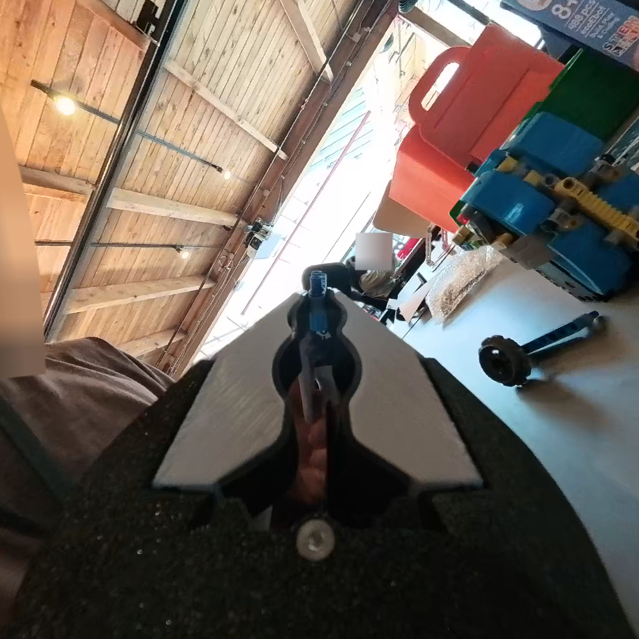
1. Who's farther from the camera here, the point at <450, 179> or the point at <124, 278>? Tell me briefly.
The point at <124, 278> is further away.
2. what's the real distance the point at <450, 179> to the point at <124, 278>
In cm, please. Tell me briefly.
approx 463.1cm
3. How much distance separates the camera from the point at <325, 432> (cm)? Tell me briefly.
Roughly 28.3cm from the viewpoint.
4. Can you tell how far the point at <33, 152> is from the camera (cm)? Tell me briefly.
Around 260.2cm.
5. Which has the lower depth value, the point at <530, 277> or the point at <231, 110>? Tell me briefly.
The point at <530, 277> is closer.
